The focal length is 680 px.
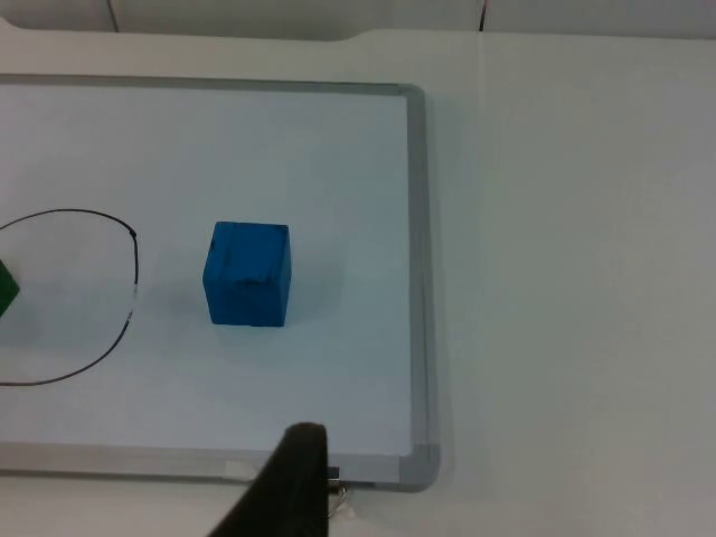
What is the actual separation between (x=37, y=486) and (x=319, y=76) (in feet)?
1.445

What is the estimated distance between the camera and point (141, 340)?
45.8cm

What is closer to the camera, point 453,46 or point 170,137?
point 170,137

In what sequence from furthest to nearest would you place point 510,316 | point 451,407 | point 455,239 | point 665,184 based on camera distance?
1. point 665,184
2. point 455,239
3. point 510,316
4. point 451,407

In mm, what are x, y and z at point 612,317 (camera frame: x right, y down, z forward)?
(177, 21, 476)

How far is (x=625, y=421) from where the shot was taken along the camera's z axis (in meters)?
0.425

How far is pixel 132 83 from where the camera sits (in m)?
0.641

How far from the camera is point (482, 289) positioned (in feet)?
1.613

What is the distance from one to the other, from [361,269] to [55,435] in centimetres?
22.7

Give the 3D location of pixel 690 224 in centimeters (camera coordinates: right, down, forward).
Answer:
(25.9, -4.9, 53.3)

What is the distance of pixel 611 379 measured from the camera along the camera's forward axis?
444 millimetres

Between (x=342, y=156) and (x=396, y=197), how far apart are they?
0.067 metres

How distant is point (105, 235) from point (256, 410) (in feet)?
0.642

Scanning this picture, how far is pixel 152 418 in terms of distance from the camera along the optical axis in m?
0.421

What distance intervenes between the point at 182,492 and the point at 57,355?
133 millimetres

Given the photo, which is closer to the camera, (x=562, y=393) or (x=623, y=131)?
(x=562, y=393)

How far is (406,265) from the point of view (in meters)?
0.499

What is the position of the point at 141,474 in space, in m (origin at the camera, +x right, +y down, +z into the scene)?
(-0.125, 0.109, 0.399)

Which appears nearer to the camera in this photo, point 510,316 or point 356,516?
point 356,516

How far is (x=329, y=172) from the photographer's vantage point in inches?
22.13

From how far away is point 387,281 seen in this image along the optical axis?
19.26 inches

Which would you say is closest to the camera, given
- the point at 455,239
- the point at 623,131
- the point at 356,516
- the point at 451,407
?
the point at 356,516
